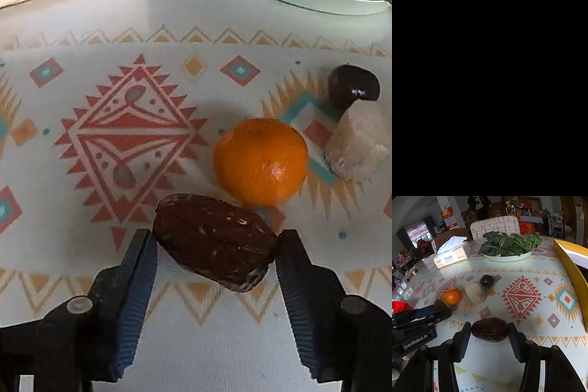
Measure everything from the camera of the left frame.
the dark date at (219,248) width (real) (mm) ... 26
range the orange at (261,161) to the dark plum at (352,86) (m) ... 0.076
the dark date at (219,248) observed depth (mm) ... 107
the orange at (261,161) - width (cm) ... 3.5
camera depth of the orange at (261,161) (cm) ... 12.2
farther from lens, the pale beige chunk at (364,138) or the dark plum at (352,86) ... dark plum
